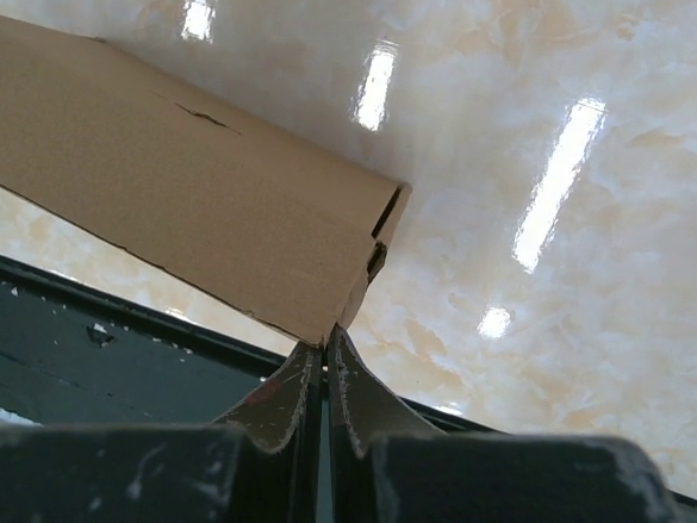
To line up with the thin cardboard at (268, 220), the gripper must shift left.
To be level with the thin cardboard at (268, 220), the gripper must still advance 0.03 m.
